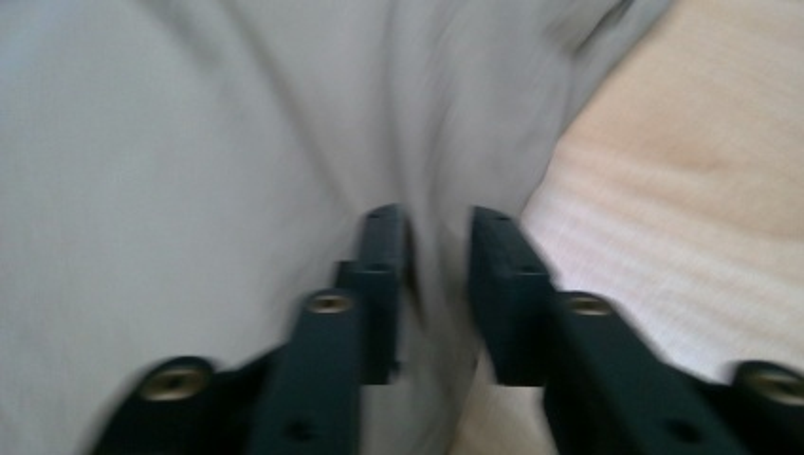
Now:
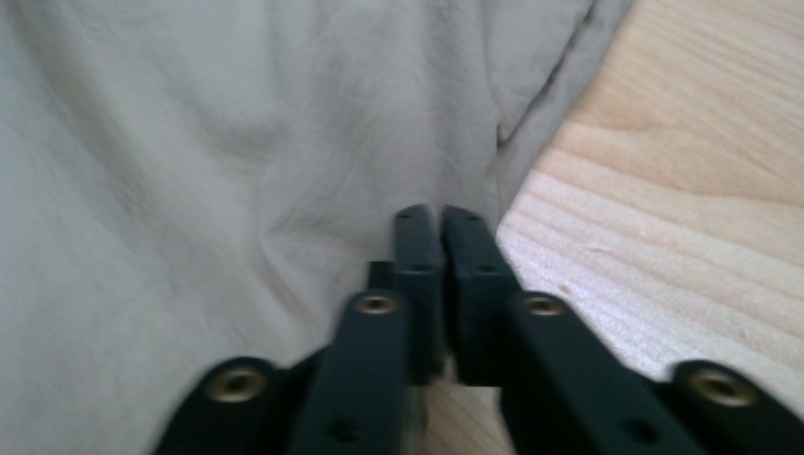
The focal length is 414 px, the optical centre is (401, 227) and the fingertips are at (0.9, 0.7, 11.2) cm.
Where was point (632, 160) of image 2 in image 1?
[702, 198]
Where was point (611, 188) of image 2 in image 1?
[681, 227]
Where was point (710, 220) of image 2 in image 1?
[790, 264]
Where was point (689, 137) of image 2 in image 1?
[762, 177]
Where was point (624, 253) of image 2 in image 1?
[697, 295]
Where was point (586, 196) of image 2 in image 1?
[655, 234]
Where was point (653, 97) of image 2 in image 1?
[721, 134]
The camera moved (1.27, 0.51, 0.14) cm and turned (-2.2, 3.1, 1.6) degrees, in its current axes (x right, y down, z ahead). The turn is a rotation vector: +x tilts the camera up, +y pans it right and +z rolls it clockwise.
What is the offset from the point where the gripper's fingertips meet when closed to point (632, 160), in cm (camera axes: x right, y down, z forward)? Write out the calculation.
Same point in image 1: (702, 198)
Lens distortion: small
Without the rotation = (702, 198) rotated by (2.2, -3.1, -1.6) degrees = (669, 176)
Shift in x = 669 - 632 = 37 px
Pixels from centre = 669 - 401 = 268 px
Depth = (focal length × move right - pixels from centre × move ahead) / shift = (414 × 1.27 - 268 × 0.14) / 37 = (525.78 - 37.52) / 37 = 488.26 / 37 = 13.2 cm
Right of the camera = (x - centre x) × depth / focal length = (632 - 401) × 13.2 / 414 = 7.4 cm
Down from the camera = (y - centre y) × depth / focal length = (160 - 227) × 13.2 / 414 = -2.1 cm
Offset = (right, down, depth) - fingertips = (7.4, -2.1, 13.2) - (0.9, 0.7, 11.2) = (6.5, -2.8, 2.0) cm
Would closing now pinch that exact spot? no
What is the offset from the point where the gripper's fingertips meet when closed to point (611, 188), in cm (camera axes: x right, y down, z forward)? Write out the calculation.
Same point in image 1: (681, 227)
Lens distortion: small
Without the rotation = (681, 227) rotated by (2.2, -3.1, -1.6) degrees = (649, 204)
Shift in x = 649 - 611 = 38 px
Pixels from centre = 649 - 401 = 248 px
Depth = (focal length × move right - pixels from centre × move ahead) / shift = (414 × 1.27 - 248 × 0.14) / 38 = (525.78 - 34.72) / 38 = 491.06 / 38 = 12.9 cm
Right of the camera = (x - centre x) × depth / focal length = (611 - 401) × 12.9 / 414 = 6.5 cm
Down from the camera = (y - centre y) × depth / focal length = (188 - 227) × 12.9 / 414 = -1.2 cm
Offset = (right, down, depth) - fingertips = (6.5, -1.2, 12.9) - (0.9, 0.7, 11.2) = (5.6, -1.9, 1.7) cm
Would closing now pinch that exact spot? no
